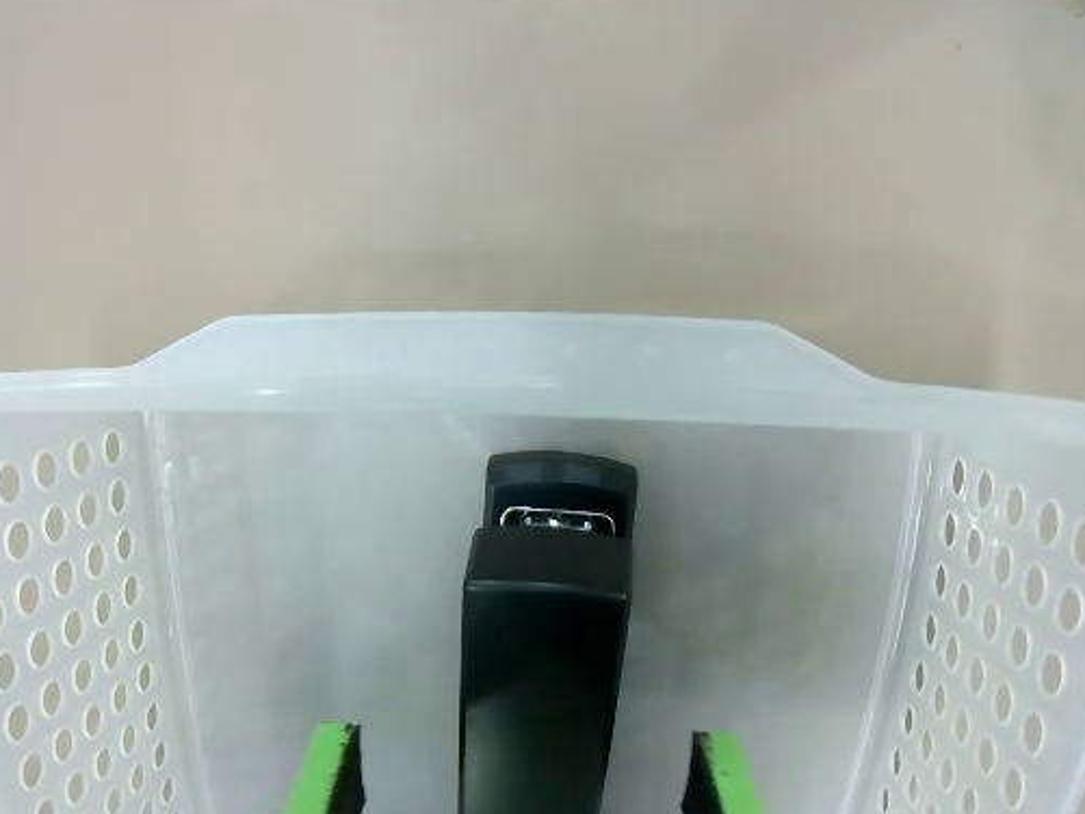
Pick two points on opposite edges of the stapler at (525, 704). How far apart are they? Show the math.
Real size ≈ 3.0 cm
Opposite edges: (459, 700), (617, 711)
Size in pixels = sqrt((617 - 459)^2 + (711 - 700)^2) = 158 px
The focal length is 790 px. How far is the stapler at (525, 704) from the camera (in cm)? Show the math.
Depth = focal length * real size / size in pixels = 790 * 3.0 / 158 = 15.0 cm
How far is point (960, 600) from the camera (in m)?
0.150
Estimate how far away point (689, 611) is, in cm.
18.3
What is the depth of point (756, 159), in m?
0.155
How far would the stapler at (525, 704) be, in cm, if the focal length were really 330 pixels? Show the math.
Depth = focal length * real size / size in pixels = 330 * 3.0 / 158 = 6.3 cm
